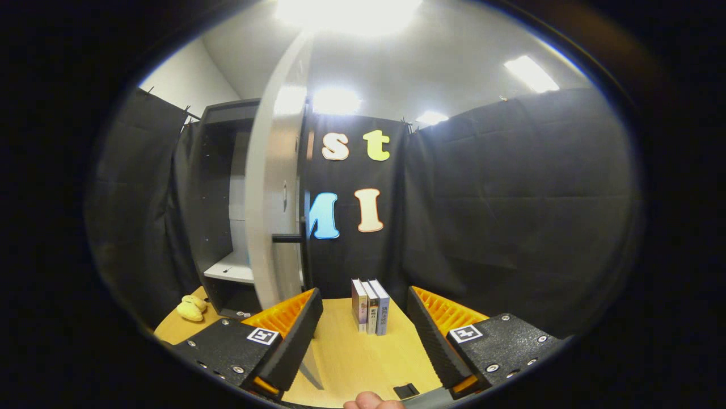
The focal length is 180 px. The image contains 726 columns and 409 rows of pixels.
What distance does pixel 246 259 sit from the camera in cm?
56.2

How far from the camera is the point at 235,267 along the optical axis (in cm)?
46.5

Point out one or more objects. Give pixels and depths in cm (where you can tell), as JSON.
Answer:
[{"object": "pale shelf", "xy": [232, 267], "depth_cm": 46.0}, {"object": "cabinet door", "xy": [275, 198]}]

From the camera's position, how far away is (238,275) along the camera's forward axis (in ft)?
1.373
